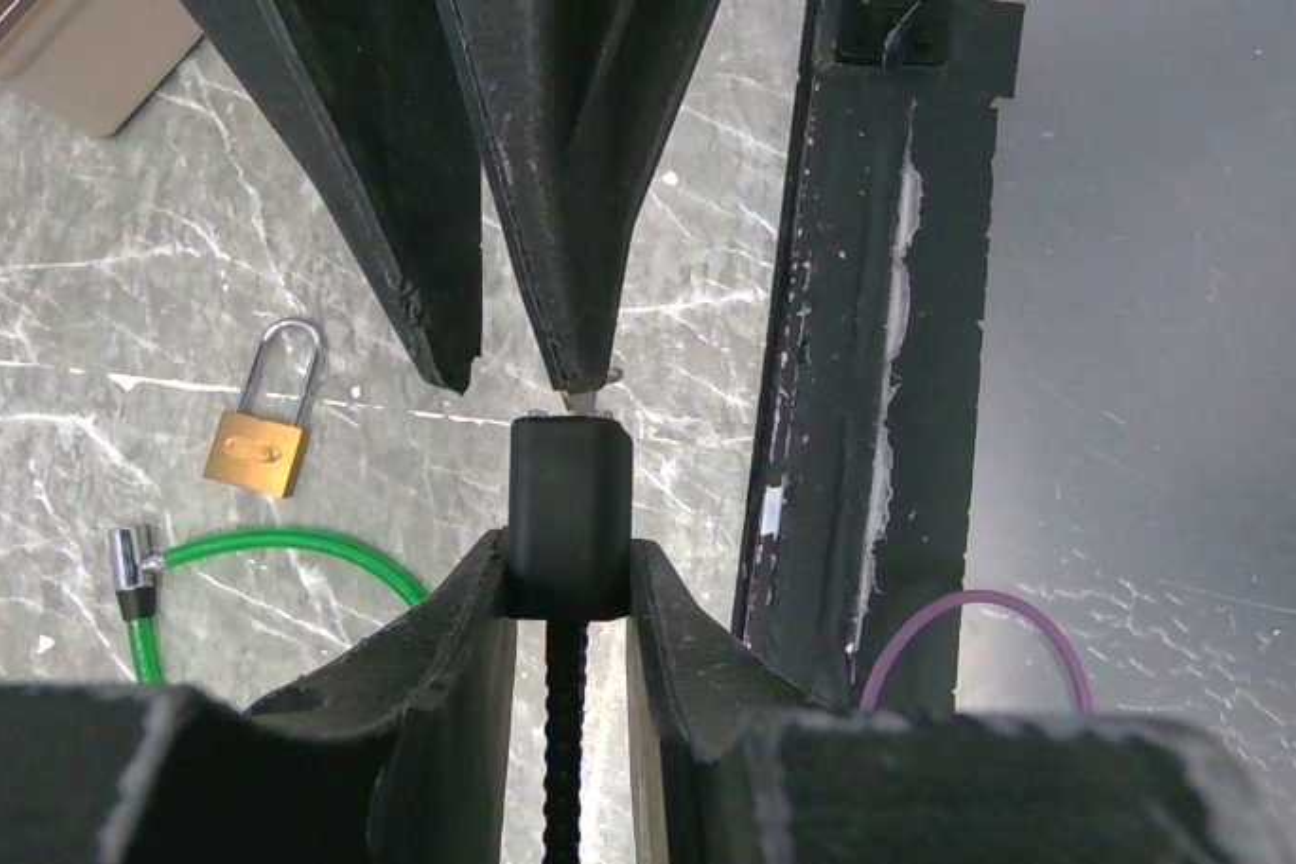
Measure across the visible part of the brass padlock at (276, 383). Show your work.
Real span: about 11.6 cm
Endpoints: (246, 487), (295, 318)
Apparent span = sqrt((295 - 246)^2 + (487 - 318)^2) = 176 px
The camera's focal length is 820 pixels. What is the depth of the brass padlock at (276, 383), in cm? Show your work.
Distance from the camera = focal length * real span / apparent span = 820 * 11.6 / 176 = 54.0 cm
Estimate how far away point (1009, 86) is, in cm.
50.8
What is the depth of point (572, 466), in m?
0.122
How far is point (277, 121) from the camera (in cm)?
11.7
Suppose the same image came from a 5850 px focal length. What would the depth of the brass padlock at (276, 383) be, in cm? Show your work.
Distance from the camera = focal length * real span / apparent span = 5850 * 11.6 / 176 = 385.6 cm
